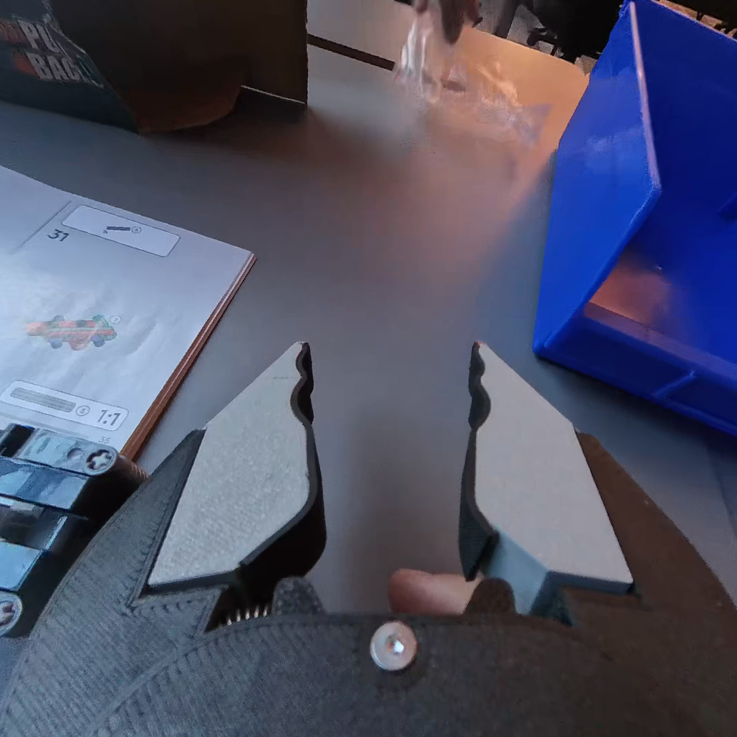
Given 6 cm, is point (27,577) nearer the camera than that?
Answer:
no
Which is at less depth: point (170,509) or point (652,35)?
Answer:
point (170,509)
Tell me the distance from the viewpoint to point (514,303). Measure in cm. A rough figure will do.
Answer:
24 cm
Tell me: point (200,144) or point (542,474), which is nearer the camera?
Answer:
point (542,474)
